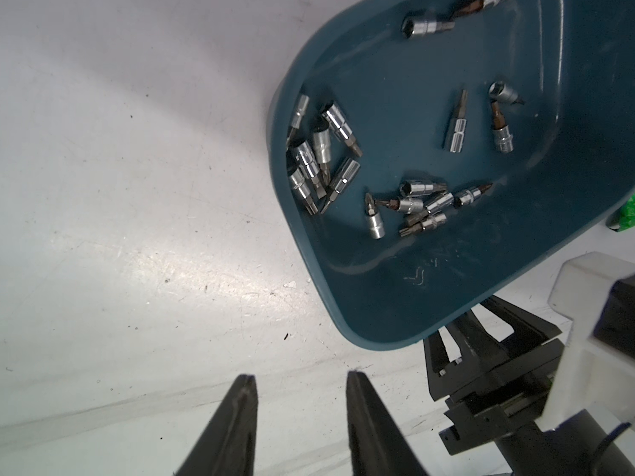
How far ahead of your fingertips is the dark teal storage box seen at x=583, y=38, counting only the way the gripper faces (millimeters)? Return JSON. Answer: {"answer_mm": 160}
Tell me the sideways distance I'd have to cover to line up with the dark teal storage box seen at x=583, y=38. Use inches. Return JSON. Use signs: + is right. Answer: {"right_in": 7.9}
